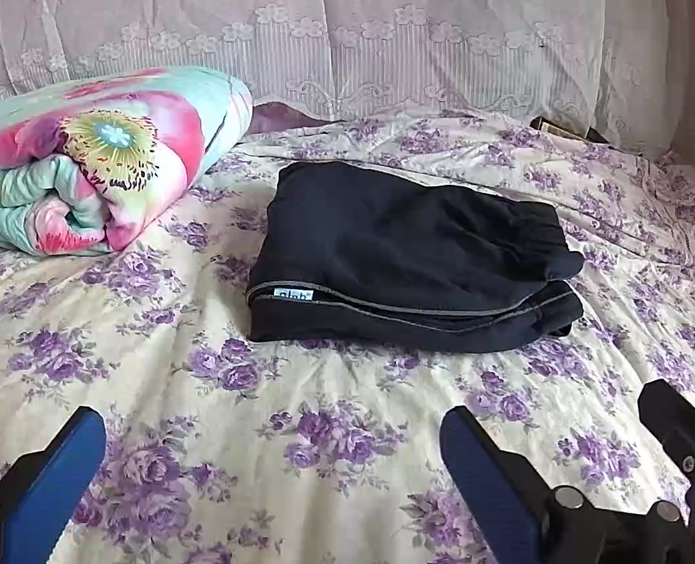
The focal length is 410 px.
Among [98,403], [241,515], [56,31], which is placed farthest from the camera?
[56,31]

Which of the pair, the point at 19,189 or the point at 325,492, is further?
the point at 19,189

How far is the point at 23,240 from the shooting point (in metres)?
0.252

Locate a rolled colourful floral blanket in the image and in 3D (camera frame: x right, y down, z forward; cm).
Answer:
(61,173), at (-21.3, -8.7, 25.0)

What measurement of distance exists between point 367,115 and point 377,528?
0.598 meters

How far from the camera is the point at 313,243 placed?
1.016 ft

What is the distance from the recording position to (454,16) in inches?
20.91

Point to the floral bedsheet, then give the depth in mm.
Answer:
(208, 394), 199 mm

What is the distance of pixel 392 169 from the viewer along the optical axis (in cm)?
53.7

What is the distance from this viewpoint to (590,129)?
59.9 centimetres

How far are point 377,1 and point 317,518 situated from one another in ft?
2.174

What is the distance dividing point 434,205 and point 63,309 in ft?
1.049

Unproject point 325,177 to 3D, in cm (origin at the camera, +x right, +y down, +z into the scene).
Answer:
(-2.0, -10.1, 39.1)

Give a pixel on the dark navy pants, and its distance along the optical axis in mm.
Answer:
(408, 253), 325 mm

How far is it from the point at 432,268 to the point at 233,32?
515 mm

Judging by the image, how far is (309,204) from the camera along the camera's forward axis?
0.351 metres

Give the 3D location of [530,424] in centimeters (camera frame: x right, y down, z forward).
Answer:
(10.9, 8.0, 21.3)

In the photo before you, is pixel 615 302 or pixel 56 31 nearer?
pixel 615 302

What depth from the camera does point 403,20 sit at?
0.548 metres

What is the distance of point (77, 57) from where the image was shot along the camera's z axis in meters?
0.528
